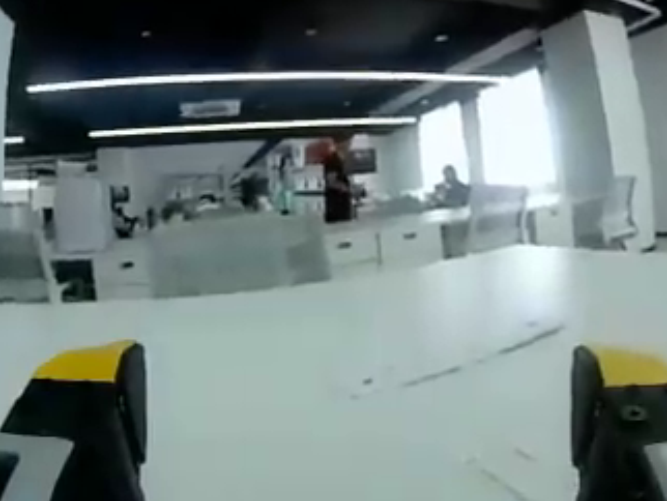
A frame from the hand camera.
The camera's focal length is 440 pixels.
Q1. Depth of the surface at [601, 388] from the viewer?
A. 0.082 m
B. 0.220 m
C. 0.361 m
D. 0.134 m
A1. A

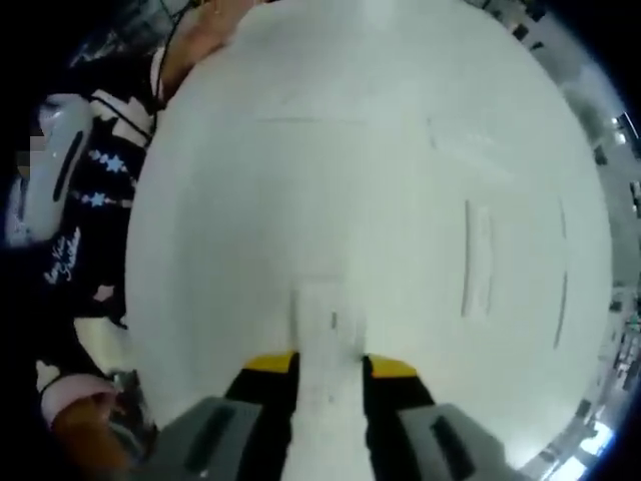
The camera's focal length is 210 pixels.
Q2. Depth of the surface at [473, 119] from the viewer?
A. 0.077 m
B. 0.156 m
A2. B

